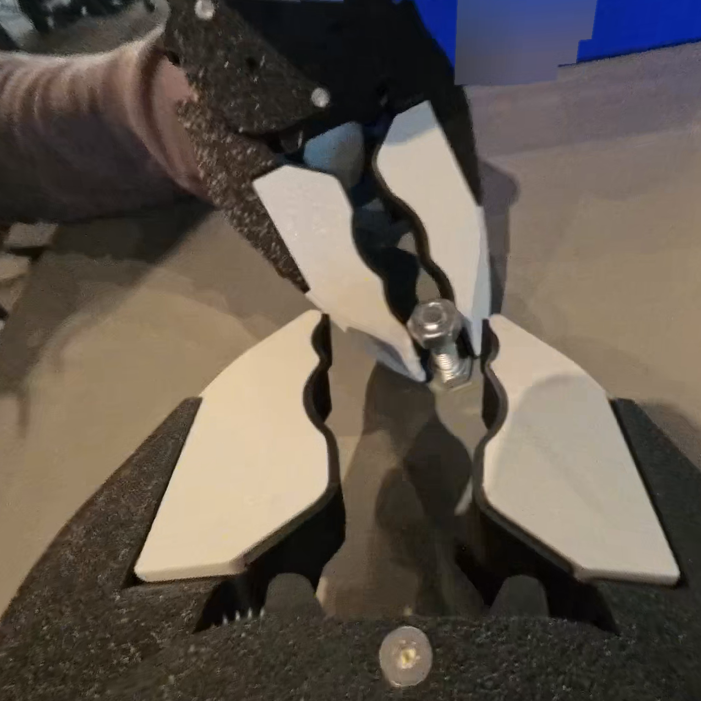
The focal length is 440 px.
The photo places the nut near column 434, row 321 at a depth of 14.8 centimeters.
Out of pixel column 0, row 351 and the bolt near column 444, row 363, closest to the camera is the bolt near column 444, row 363.
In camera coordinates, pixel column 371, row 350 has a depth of 17.0 centimeters.
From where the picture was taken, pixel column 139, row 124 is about 24.4 centimeters away.
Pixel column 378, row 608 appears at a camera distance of 14.1 centimeters.
